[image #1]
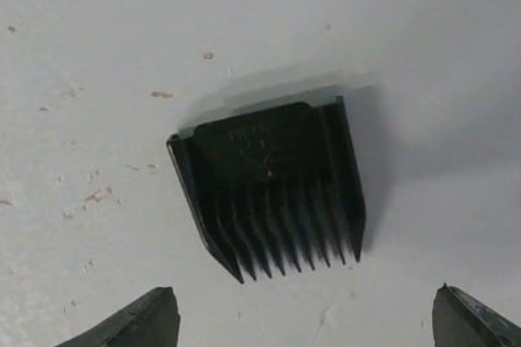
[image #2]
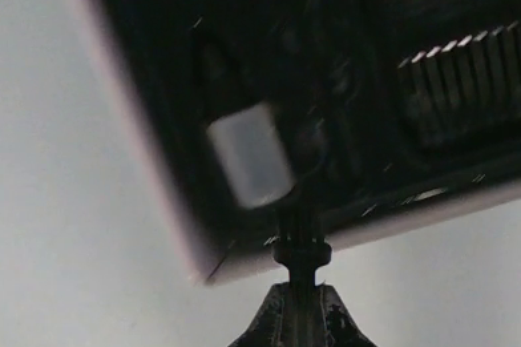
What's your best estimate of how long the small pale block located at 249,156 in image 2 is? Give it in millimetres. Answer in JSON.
{"result_mm": 32}
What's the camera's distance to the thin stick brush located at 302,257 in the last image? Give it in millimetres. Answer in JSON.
{"result_mm": 136}
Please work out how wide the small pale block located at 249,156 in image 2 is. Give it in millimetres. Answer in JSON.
{"result_mm": 22}
